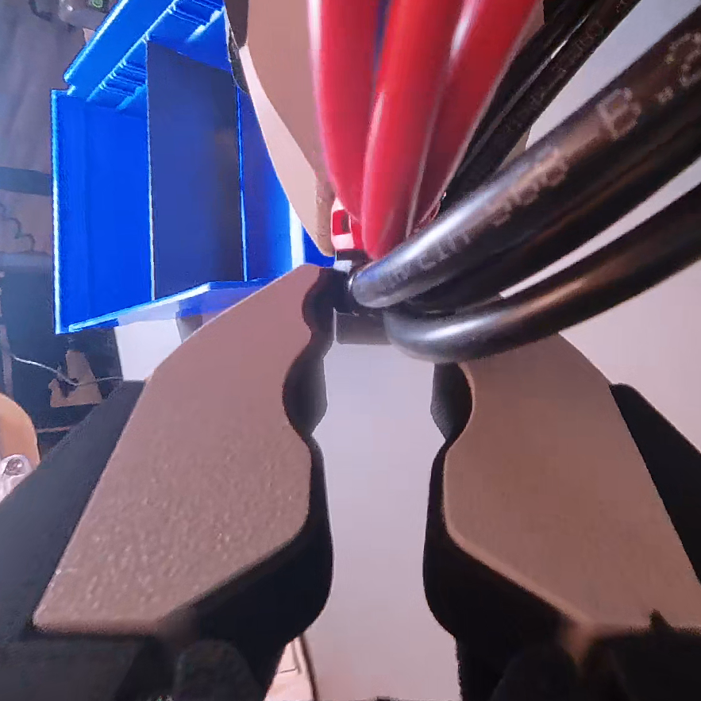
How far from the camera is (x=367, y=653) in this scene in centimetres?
40.3

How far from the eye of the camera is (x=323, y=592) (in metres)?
0.079

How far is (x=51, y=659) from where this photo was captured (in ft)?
0.207

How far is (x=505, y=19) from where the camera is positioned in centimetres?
7.4

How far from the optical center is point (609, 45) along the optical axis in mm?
265

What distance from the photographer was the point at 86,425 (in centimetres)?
8.9

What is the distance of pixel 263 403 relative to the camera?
92mm
